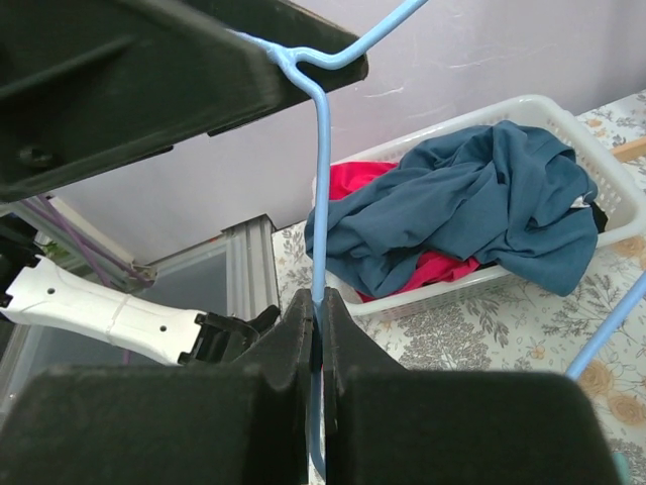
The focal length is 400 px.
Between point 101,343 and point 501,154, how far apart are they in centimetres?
70.2

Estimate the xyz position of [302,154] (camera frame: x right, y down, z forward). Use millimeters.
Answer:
(-35, -153, 653)

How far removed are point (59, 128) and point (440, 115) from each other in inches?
24.48

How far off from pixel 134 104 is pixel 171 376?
0.083m

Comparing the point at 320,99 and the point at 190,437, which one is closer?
the point at 190,437

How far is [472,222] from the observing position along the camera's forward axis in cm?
39.4

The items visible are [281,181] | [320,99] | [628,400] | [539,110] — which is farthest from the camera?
[281,181]

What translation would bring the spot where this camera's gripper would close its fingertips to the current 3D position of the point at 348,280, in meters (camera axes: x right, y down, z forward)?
(0.032, 0.021, 0.330)

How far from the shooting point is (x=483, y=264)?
0.415 m

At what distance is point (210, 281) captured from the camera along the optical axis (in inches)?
27.51

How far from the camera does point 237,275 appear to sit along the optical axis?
26.91 inches

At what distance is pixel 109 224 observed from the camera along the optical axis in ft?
2.284

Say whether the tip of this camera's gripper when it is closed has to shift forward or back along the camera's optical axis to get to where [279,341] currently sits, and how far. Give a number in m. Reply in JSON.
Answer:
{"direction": "back", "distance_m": 0.056}

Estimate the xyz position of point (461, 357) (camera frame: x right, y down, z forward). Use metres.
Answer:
(0.165, 0.131, 0.472)

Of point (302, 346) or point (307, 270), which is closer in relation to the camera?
point (302, 346)

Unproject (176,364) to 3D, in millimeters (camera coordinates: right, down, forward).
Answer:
(-153, 121, 409)

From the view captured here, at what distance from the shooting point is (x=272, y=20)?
0.438 ft

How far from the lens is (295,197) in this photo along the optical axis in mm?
718

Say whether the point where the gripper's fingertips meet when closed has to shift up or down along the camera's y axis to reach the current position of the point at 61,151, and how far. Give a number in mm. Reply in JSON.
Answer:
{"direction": "up", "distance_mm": 45}

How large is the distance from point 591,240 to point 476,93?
13.66 inches

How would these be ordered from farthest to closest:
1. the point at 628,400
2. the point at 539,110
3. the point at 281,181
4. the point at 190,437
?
the point at 281,181, the point at 539,110, the point at 628,400, the point at 190,437

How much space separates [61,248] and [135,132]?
25.27 inches

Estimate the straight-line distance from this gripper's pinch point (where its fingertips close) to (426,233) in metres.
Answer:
0.273

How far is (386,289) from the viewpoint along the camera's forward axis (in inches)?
17.35

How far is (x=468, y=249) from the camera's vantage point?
393mm

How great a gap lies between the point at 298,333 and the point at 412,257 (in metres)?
0.358

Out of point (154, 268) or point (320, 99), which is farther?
point (154, 268)
